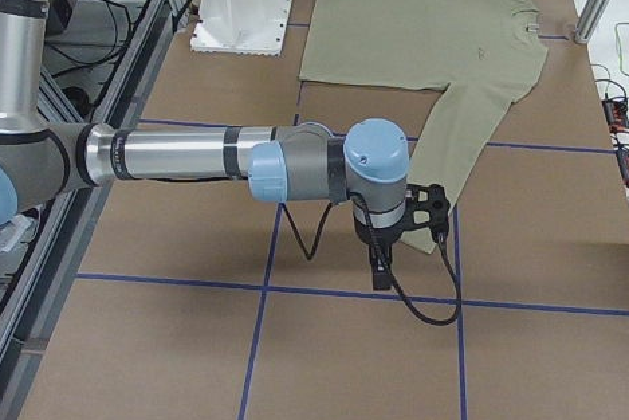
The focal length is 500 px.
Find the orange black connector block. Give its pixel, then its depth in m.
(617, 116), 1.376 m
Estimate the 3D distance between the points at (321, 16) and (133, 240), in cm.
82.2
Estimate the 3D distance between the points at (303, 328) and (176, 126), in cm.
61.4
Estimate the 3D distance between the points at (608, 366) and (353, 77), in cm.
88.6
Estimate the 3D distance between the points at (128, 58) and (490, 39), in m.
1.815
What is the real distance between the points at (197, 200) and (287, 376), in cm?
44.2
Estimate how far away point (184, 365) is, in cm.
93.7
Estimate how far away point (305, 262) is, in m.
1.053
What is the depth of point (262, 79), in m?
1.356
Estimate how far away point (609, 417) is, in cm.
88.7
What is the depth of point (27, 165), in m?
0.604
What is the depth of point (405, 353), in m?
0.951
